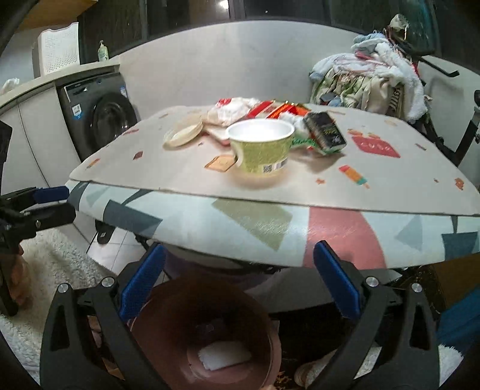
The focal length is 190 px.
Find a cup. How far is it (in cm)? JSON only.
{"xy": [261, 145], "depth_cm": 19.5}
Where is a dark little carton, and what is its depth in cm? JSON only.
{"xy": [325, 132], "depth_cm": 24.0}
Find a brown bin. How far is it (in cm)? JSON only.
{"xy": [167, 303], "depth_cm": 29.3}
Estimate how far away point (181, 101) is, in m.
1.188
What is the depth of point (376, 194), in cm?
18.0
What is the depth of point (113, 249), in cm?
75.5
